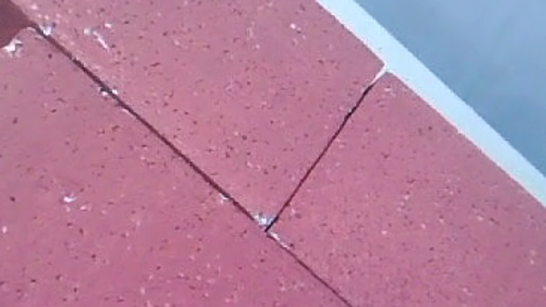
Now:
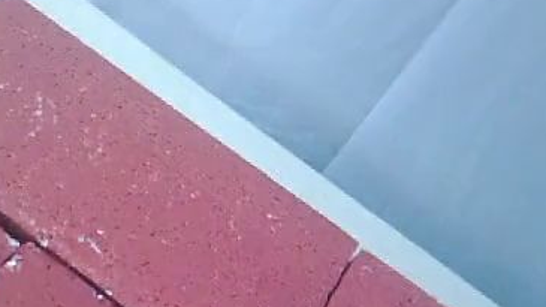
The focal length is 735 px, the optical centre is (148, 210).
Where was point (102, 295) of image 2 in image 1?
[107, 93]
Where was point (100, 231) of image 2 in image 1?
[109, 24]
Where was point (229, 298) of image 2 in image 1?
[242, 109]
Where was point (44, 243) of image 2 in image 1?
[46, 30]
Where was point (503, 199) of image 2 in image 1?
[540, 34]
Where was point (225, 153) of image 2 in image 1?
out of view
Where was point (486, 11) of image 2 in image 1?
out of view
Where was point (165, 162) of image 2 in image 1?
out of view
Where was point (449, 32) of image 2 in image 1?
out of view
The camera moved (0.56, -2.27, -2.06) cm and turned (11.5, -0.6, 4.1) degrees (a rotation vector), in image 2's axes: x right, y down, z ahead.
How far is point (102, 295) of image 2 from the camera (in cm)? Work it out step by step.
In image 1: (107, 93)
Lens distortion: small
Corrected for the turn = (107, 93) rotated by (-11.5, 0.6, -4.1) degrees = (112, 244)
Parallax in y = 244 - 295 = -51 px
Pixels from centre = 244 - 210 = 34 px
Depth = (focal length * move down - pixels from centre * move ahead) / parallax = (735 * (-2.27) - 34 * (-2.06)) / (-51) = (-1668.45 - (-70.04)) / (-51) = -1598.41 / (-51) = 31.3 cm
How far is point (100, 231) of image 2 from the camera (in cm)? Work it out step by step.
In image 1: (109, 24)
Lens distortion: small
Corrected for the turn = (109, 24) rotated by (-11.5, 0.6, -4.1) degrees = (110, 178)
Parallax in y = 178 - 231 = -53 px
Pixels from centre = 178 - 210 = -32 px
Depth = (focal length * move down - pixels from centre * move ahead) / parallax = (735 * (-2.27) - (-32) * (-2.06)) / (-53) = (-1668.45 - 65.92) / (-53) = -1734.37 / (-53) = 32.7 cm
